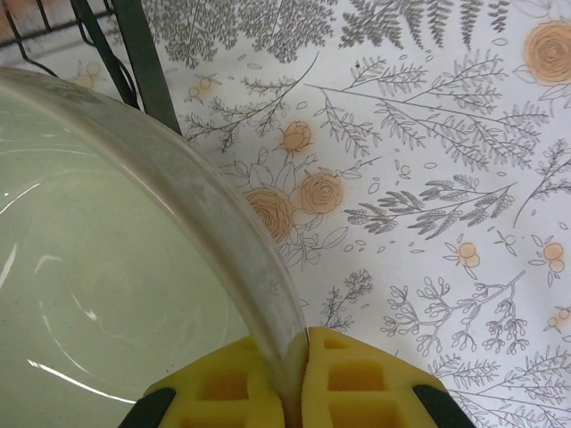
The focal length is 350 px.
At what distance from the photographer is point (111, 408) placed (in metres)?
0.143

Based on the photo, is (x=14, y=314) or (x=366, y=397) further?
(x=14, y=314)

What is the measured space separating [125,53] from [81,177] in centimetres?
13.9

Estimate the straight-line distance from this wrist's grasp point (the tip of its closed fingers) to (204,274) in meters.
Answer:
0.043

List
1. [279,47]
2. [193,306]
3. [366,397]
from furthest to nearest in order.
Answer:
[279,47] > [193,306] > [366,397]

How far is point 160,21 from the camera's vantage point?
0.218 metres

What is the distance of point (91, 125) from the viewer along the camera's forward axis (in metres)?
0.059

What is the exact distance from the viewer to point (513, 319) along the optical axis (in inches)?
9.13

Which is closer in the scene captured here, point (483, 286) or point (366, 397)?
point (366, 397)

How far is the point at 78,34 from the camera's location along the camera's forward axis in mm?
218

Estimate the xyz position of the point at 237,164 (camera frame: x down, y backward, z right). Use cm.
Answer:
(-3.2, -22.4, -3.2)

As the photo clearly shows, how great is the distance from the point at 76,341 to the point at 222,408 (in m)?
0.114

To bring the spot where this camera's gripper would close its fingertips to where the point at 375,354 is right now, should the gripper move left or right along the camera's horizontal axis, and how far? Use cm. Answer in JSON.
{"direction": "right", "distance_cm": 1.7}

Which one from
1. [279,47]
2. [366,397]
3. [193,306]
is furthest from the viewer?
[279,47]

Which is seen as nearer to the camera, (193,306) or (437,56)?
(193,306)

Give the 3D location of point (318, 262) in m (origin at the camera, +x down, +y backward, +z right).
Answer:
(0.032, -0.229, 0.020)

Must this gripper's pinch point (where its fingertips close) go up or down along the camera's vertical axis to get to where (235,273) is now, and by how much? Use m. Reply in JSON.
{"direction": "up", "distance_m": 0.025}

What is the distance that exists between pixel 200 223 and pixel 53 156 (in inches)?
3.28

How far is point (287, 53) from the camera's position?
0.723ft

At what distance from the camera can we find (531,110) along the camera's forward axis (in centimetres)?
22.4

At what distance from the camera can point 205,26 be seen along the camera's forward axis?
219 mm

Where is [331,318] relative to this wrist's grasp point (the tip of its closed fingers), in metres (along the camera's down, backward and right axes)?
(0.034, -0.138, 0.028)

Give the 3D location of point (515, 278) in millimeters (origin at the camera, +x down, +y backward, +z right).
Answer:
(43, -230, 152)

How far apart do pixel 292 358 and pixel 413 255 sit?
0.180m

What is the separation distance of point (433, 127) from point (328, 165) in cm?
7.2

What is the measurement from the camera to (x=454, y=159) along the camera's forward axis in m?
0.225

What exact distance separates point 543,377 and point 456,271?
9.6 cm
